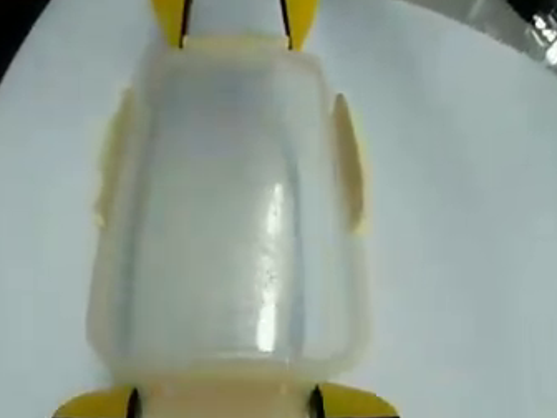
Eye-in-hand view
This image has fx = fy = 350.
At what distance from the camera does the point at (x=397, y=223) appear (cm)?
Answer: 25.6 centimeters
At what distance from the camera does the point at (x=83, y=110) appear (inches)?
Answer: 9.2 inches
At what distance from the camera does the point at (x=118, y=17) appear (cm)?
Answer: 29.2 centimeters
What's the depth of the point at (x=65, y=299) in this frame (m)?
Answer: 0.176 meters
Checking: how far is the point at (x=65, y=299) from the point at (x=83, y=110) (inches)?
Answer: 5.8 inches
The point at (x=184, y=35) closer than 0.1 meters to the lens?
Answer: no
